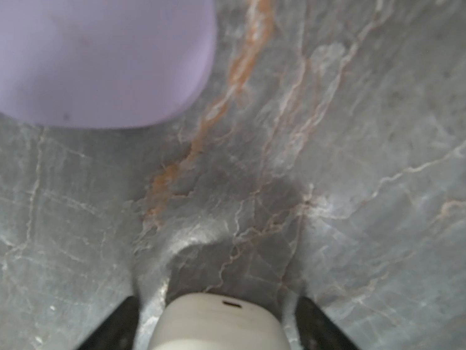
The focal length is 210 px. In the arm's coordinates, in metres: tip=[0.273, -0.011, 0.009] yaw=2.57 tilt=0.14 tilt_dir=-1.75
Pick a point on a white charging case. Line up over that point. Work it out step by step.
White charging case: pixel (218, 336)
Going straight down, the gripper lands at: (217, 307)
Gap right in the image ≈ 0.002 m
Gap up in the image ≈ 0.008 m (as if seen from straight overhead; perspective puts the point's pixel below the landing spot)
Image right, in the arm's axes = (cos(yaw), sin(yaw)) = (cos(2.57), sin(2.57)) = (-0.841, 0.541)
Image up, in the arm's axes = (-sin(yaw), cos(yaw)) = (-0.541, -0.841)
Move = gap right × image right + gap up × image up = 0.002 × (-0.841, 0.541) + 0.008 × (-0.541, -0.841) = (-0.006, -0.006) m
Goal = tip + move = (0.273, -0.011) + (-0.006, -0.006) = (0.267, -0.017) m
Length of the move = √((-0.006)² + (-0.006)²) = 0.008 m
Lined up before the move (within 0.02 m)? 0.008 < 0.02, so yes
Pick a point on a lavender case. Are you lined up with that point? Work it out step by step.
Lavender case: pixel (72, 61)
Going straight down, the gripper lands at: (217, 307)
Gap right in the image ≈ -0.029 m
Gap up in the image ≈ 0.087 m
Image right, in the arm's axes = (cos(yaw), sin(yaw)) = (cos(2.57), sin(2.57)) = (-0.841, 0.541)
Image up, in the arm's axes = (-sin(yaw), cos(yaw)) = (-0.541, -0.841)
Move = gap right × image right + gap up × image up = -0.029 × (-0.841, 0.541) + 0.087 × (-0.541, -0.841) = (-0.023, -0.089) m
Goal = tip + move = (0.273, -0.011) + (-0.023, -0.089) = (0.250, -0.100) m
Length of the move = √((-0.023)² + (-0.089)²) = 0.092 m
Lined up (within 0.02 m)? 0.092 ≥ 0.02, so no
